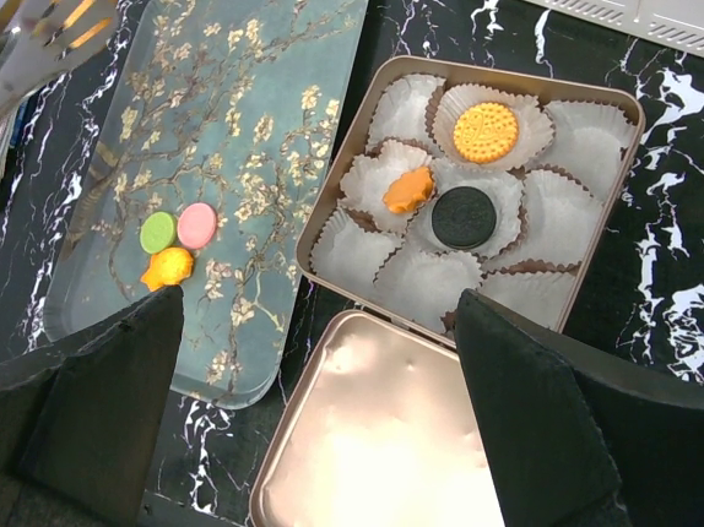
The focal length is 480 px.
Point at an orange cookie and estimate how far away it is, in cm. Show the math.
Pixel: (487, 129)
Edge pixels: (454, 133), (518, 133)
Apparent size = 518 − 454 = 64 px
Real size ≈ 4.6 cm
Depth = focal length × real size / apparent size = 480 × 4.6 / 64 = 34.5 cm
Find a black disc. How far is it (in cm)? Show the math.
Pixel: (465, 213)
Edge pixels: (432, 218), (496, 218)
Apparent size = 496 − 432 = 64 px
Real size ≈ 4.5 cm
Depth = focal length × real size / apparent size = 480 × 4.5 / 64 = 33.8 cm
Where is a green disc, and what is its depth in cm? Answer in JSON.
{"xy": [157, 233], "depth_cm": 47.9}
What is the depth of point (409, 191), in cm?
36.1
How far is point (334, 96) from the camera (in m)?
0.443
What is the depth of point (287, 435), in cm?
37.8
